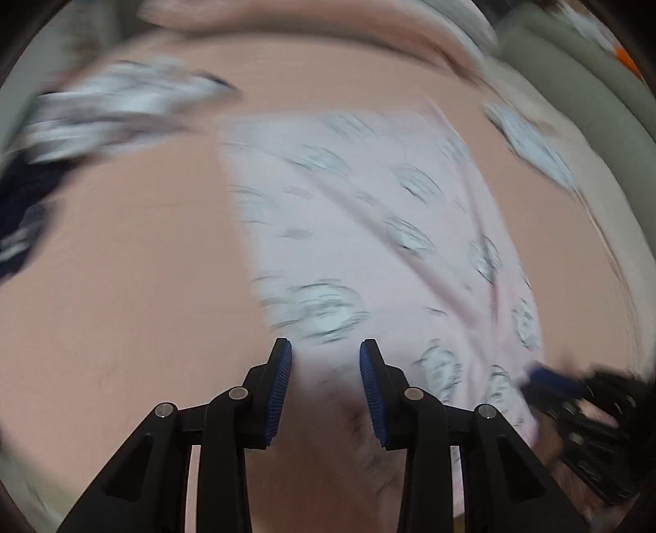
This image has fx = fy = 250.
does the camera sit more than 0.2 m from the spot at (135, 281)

no

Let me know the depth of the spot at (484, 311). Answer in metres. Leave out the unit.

0.168

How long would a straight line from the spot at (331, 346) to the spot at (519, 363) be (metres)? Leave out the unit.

0.159

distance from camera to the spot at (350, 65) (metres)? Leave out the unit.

0.357

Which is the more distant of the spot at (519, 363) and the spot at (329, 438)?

spot at (519, 363)

